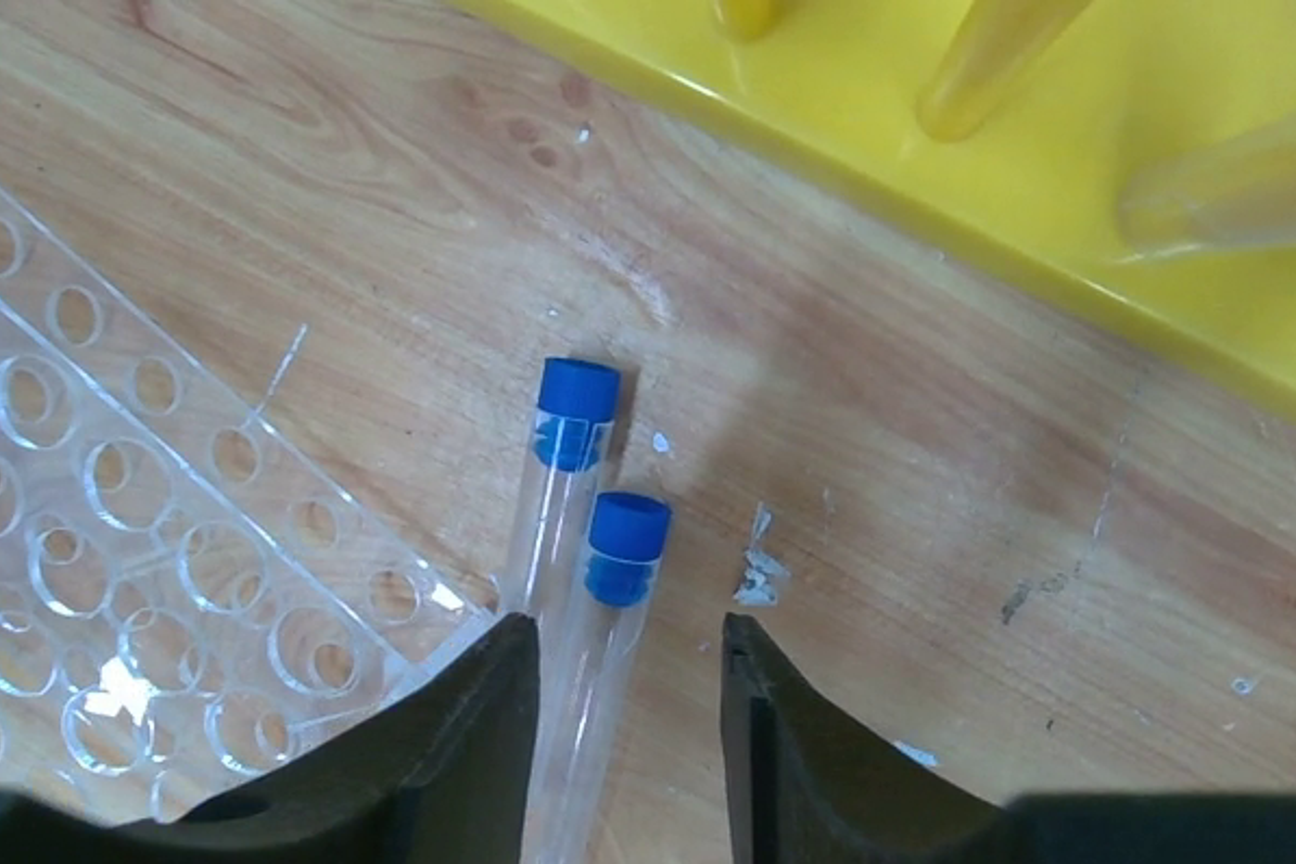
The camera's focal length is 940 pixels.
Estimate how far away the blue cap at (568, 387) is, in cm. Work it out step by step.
Actual span: about 1.3 cm
Opposite edges: (540, 382), (617, 396)
Apparent span = sqrt((617 - 540)^2 + (396 - 382)^2) = 78 px
Depth = focal length * actual span / apparent span = 940 * 1.3 / 78 = 15.7 cm
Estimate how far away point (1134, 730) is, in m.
0.16
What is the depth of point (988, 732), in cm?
16.1
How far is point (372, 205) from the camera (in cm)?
15.8
